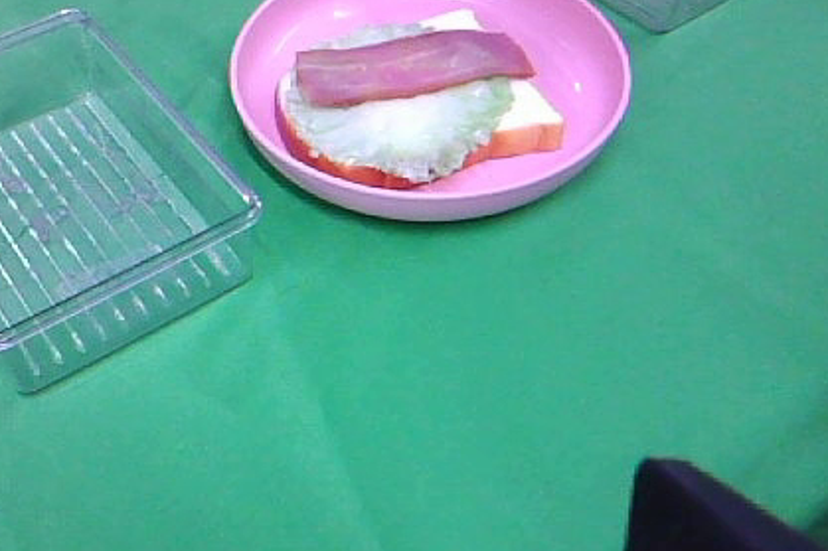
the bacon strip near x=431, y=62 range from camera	51.5 centimetres
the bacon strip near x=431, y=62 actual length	12.3 centimetres
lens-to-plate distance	54.4 centimetres
